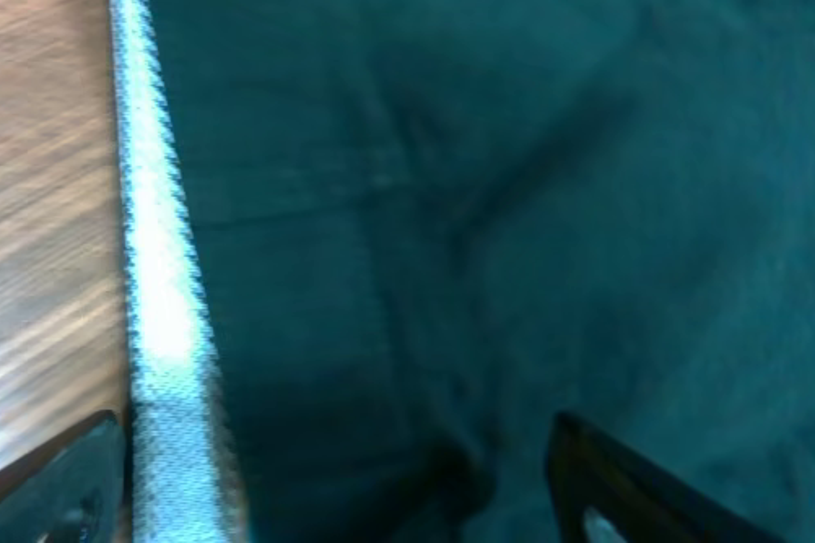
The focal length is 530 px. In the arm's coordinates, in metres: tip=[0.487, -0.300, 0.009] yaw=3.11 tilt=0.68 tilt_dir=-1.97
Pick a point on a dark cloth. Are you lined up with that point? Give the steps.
Dark cloth: pixel (519, 150)
Spot straight below the gripper: (317, 427)
Error right in the picture ≈ 0.052 m
Error up in the picture ≈ 0.066 m
Picture right, in the arm's axes = (cos(yaw), sin(yaw)) = (cos(3.11), sin(3.11)) = (-1.000, 0.032)
Picture up, in the arm's axes = (-sin(yaw), cos(yaw)) = (-0.032, -1.000)
Move = error right × picture right + error up × picture up = 0.052 × (-1.000, 0.032) + 0.066 × (-0.032, -1.000) = (-0.054, -0.064) m
Target = tip + move = (0.487, -0.300) + (-0.054, -0.064) = (0.433, -0.364) m
Length of the move = √((-0.054)² + (-0.064)²) = 0.084 m
Lined up (within 0.02 m)? 0.084 ≥ 0.02, so no
